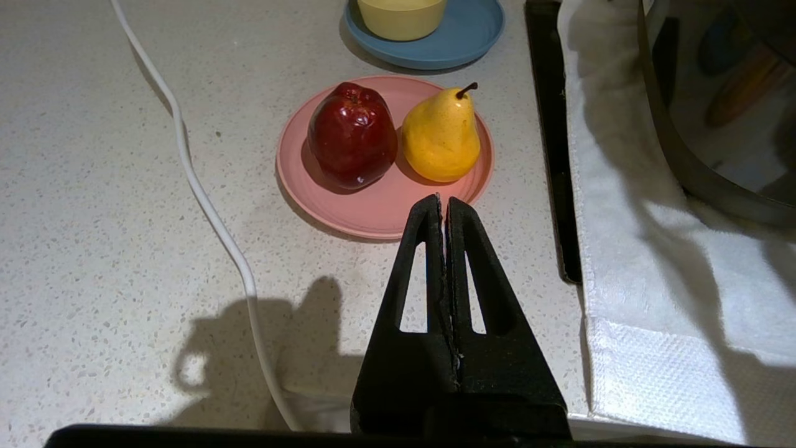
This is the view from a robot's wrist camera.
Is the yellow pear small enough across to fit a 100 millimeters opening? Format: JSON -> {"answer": true}
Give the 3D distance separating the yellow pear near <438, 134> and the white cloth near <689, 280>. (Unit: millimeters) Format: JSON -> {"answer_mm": 240}
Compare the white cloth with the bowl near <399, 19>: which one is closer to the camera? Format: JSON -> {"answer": "white cloth"}
